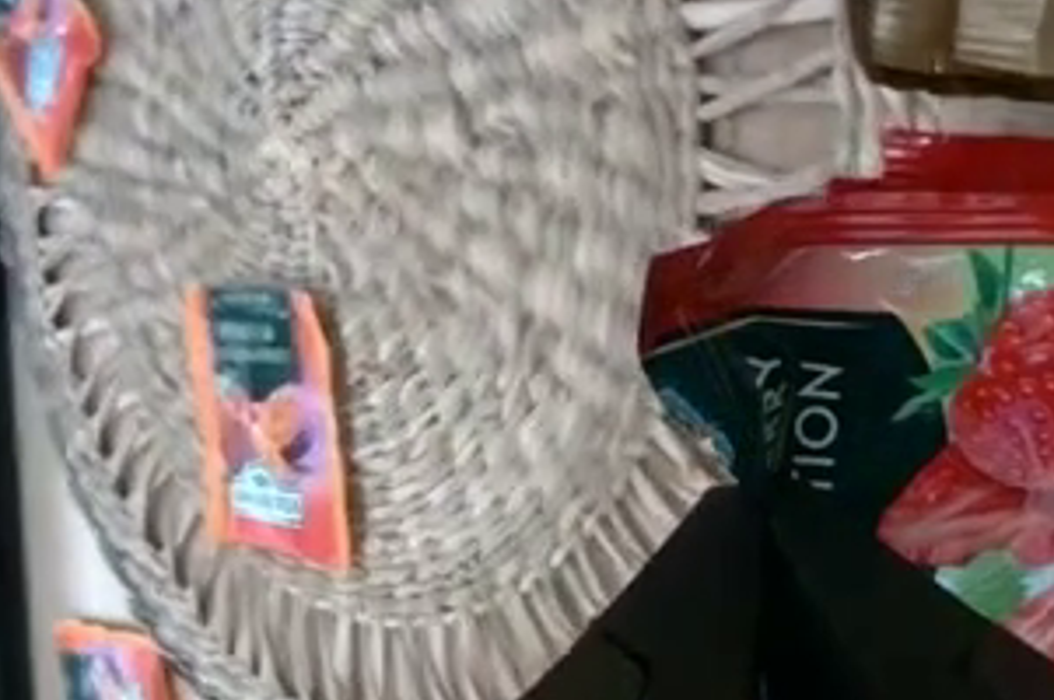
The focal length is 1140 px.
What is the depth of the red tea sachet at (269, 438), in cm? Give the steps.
True size ≈ 7.5 cm
Opposite edges: (254, 289), (281, 554)
Size in the image = sqrt((281 - 254)^2 + (554 - 289)^2) = 266 px
Depth = focal length * true size / size in the image = 1140 * 7.5 / 266 = 32.1 cm
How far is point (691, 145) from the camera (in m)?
0.220
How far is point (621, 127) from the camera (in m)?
0.230
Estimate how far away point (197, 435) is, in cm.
34.9
